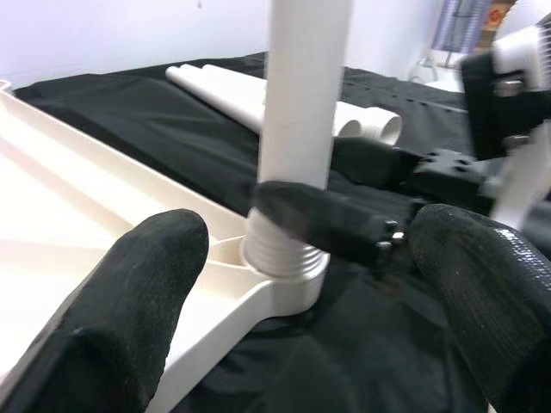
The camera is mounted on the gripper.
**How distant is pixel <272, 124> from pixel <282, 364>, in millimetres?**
Around 116 millimeters, point to point.

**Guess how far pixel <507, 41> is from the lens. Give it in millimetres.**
Roughly 127 millimeters.

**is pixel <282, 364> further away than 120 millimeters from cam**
Yep.

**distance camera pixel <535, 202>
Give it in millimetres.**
It's about 157 millimeters away.

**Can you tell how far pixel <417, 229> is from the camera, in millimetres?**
I'd say 96 millimeters.

